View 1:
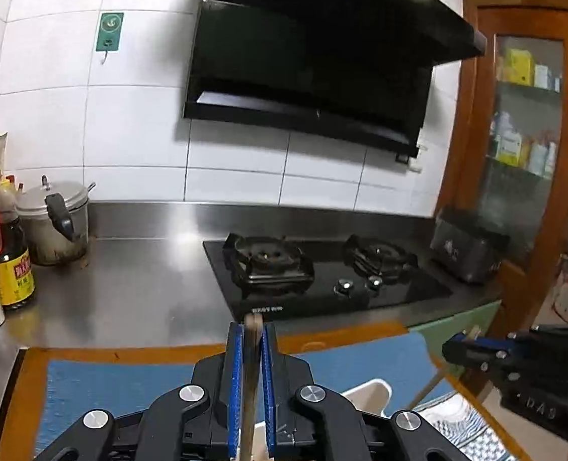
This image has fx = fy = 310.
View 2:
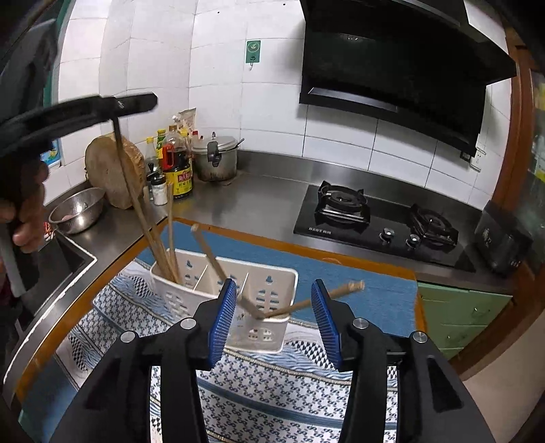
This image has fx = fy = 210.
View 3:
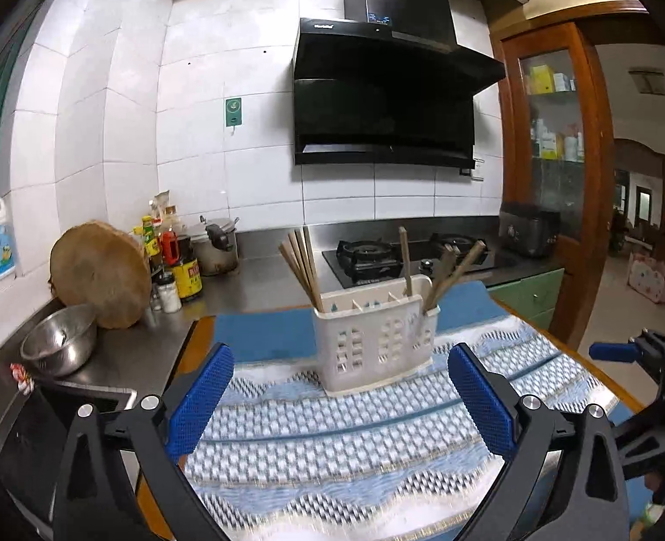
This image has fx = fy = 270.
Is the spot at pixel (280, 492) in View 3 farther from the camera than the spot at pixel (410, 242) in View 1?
No.
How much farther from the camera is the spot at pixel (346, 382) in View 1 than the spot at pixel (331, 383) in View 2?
19.5cm.
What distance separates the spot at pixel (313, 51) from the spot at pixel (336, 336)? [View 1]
80.6cm.
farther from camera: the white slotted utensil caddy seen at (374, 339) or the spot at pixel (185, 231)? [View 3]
The spot at pixel (185, 231).
